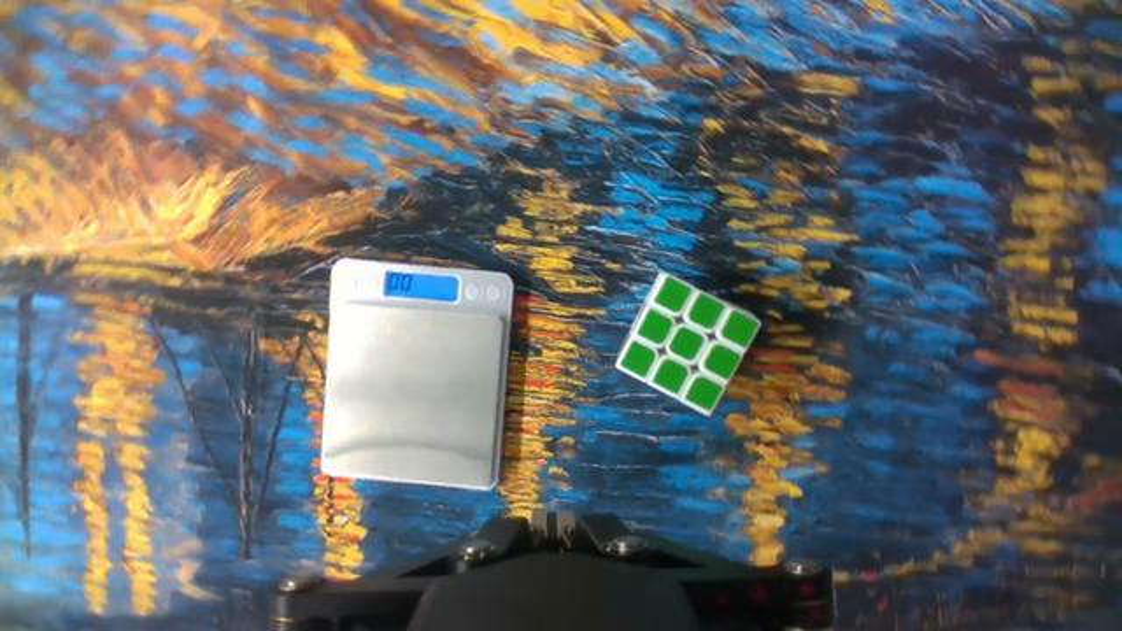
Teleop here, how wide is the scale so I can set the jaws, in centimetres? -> Approximately 10.5cm.
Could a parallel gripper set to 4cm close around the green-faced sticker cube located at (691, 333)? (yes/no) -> no
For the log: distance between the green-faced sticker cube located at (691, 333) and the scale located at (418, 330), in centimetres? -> About 15.7cm, straight-line.
